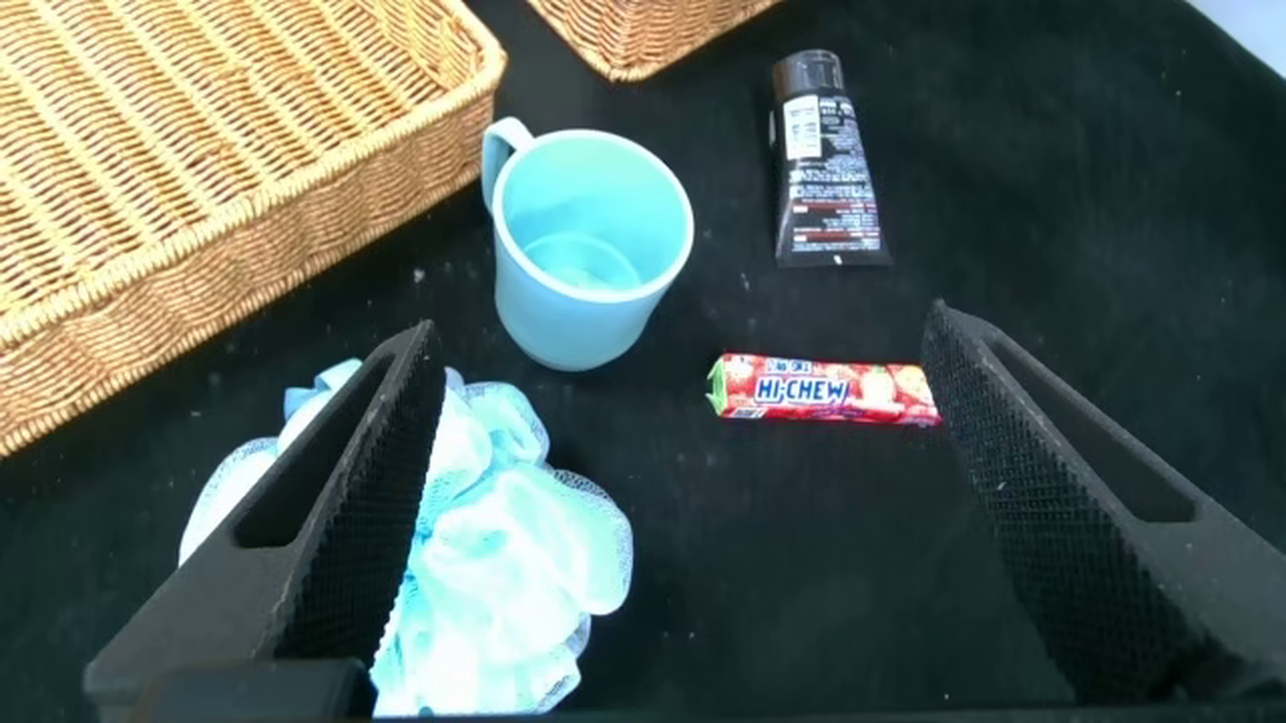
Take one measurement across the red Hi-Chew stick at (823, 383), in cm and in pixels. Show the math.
Physical span ≈ 3.0 cm
Opposite edges: (822, 419), (824, 361)
Apparent span = √((824 − 822)² + (419 − 361)²) = 58 px
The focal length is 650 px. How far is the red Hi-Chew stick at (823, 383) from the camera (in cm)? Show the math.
Depth = focal length × physical span / apparent span = 650 × 3.0 / 58 = 33.6 cm
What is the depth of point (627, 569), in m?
0.215
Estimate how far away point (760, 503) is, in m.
0.317
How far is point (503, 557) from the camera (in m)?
0.197
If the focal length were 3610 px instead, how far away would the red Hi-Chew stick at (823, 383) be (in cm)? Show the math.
Depth = focal length × physical span / apparent span = 3610 × 3.0 / 58 = 186.7 cm
